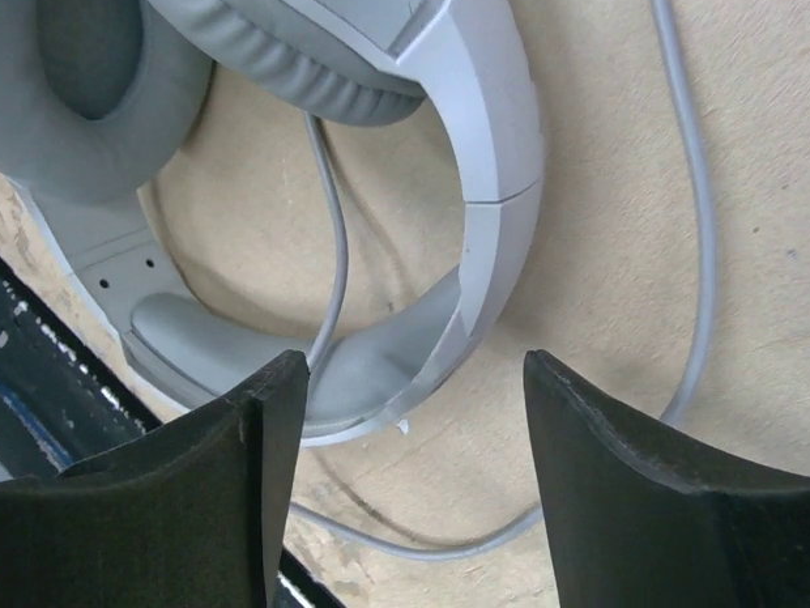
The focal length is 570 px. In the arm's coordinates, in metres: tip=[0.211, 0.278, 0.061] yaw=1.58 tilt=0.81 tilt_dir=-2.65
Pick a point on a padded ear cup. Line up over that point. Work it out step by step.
Padded ear cup: pixel (246, 29)
Going straight down, the gripper lands at: (421, 357)
Gap right in the image ≈ -0.019 m
Gap up in the image ≈ 0.076 m
Image right, in the arm's axes = (cos(yaw), sin(yaw)) = (cos(1.58), sin(1.58)) = (-0.009, 1.000)
Image up, in the arm's axes = (-sin(yaw), cos(yaw)) = (-1.000, -0.009)
Move = gap right * image right + gap up * image up = -0.019 * (-0.009, 1.000) + 0.076 * (-1.000, -0.009) = (-0.076, -0.020) m
Target = tip + move = (0.211, 0.278) + (-0.076, -0.020) = (0.135, 0.258) m
Length of the move = sqrt((-0.076)^2 + (-0.020)^2) = 0.079 m
Already lined up (within 0.02 m)? 0.079 >= 0.02, so no
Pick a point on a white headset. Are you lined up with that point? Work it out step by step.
White headset: pixel (50, 71)
Going straight down, the gripper lands at: (421, 357)
Gap right in the image ≈ -0.110 m
Gap up in the image ≈ 0.079 m
Image right, in the arm's axes = (cos(yaw), sin(yaw)) = (cos(1.58), sin(1.58)) = (-0.009, 1.000)
Image up, in the arm's axes = (-sin(yaw), cos(yaw)) = (-1.000, -0.009)
Move = gap right * image right + gap up * image up = -0.110 * (-0.009, 1.000) + 0.079 * (-1.000, -0.009) = (-0.078, -0.111) m
Target = tip + move = (0.211, 0.278) + (-0.078, -0.111) = (0.133, 0.167) m
Length of the move = sqrt((-0.078)^2 + (-0.111)^2) = 0.136 m
Lined up (within 0.02 m)? 0.136 >= 0.02, so no
